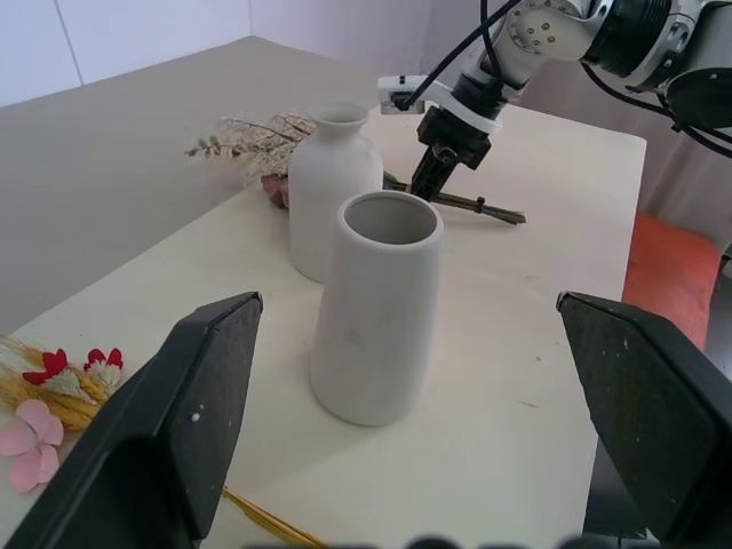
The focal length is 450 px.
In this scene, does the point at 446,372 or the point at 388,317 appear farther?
the point at 446,372

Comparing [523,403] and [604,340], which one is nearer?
[604,340]

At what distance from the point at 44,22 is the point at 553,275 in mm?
722

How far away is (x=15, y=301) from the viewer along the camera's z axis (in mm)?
340

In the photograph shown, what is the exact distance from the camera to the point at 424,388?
0.311 metres

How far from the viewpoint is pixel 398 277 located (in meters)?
0.227

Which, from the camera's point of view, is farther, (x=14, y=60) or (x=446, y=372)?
(x=14, y=60)

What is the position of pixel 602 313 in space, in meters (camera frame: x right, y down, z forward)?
(0.045, 0.007, 0.085)

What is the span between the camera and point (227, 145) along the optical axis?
0.499 meters

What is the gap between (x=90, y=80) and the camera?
674 mm

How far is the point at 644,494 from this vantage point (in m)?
0.072

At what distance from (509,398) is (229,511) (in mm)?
191

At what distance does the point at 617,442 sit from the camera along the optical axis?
0.263 feet

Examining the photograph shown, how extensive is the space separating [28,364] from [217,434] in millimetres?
294

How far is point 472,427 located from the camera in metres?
0.291

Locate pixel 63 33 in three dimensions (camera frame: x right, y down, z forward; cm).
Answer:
(-42.9, -34.8, 61.6)

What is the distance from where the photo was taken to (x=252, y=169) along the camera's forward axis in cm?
49.9

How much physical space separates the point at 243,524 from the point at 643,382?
8.97 inches

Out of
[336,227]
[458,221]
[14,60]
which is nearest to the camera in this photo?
[336,227]

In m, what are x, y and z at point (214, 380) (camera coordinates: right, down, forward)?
(-0.025, 0.017, 0.073)

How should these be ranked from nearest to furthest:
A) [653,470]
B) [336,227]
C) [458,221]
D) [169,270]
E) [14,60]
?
[653,470], [336,227], [169,270], [458,221], [14,60]

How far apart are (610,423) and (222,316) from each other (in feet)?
0.245

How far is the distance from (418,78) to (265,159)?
17.2 cm
